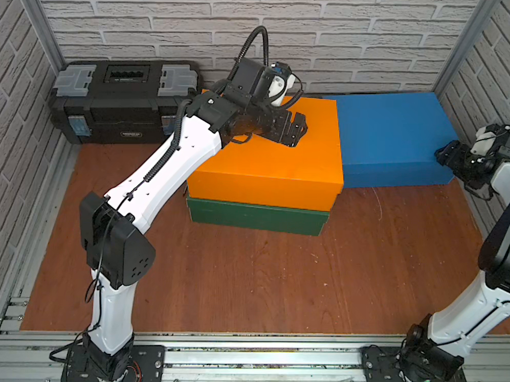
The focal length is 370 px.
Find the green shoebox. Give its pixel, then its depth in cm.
(207, 211), 89.6 cm
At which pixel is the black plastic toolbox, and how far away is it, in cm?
(90, 102), 99.0 cm
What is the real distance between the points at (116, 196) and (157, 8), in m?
0.681
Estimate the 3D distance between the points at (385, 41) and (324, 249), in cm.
63.1
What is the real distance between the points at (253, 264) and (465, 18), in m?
0.885
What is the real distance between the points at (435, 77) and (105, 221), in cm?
110.0
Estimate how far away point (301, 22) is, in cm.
104.7
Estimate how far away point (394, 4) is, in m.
1.004
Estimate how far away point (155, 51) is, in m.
1.120
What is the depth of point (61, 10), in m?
1.013
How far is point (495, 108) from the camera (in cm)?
96.2
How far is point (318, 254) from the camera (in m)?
0.913
